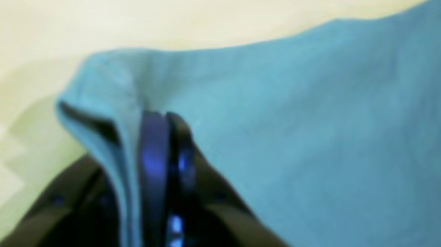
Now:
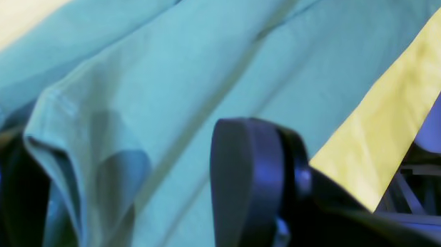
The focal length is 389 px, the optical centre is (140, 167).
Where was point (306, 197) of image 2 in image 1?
on the gripper
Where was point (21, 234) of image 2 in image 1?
on the gripper
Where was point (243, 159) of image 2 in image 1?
on the gripper
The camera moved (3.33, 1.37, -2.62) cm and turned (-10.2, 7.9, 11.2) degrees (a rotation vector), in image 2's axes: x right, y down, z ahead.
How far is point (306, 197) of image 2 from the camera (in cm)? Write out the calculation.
Same point in image 1: it moves with the camera, so can't triangulate
Estimated depth ≈ 8.1 cm
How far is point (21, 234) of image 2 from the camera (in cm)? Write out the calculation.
Same point in image 1: it moves with the camera, so can't triangulate
Estimated depth ≈ 9.1 cm
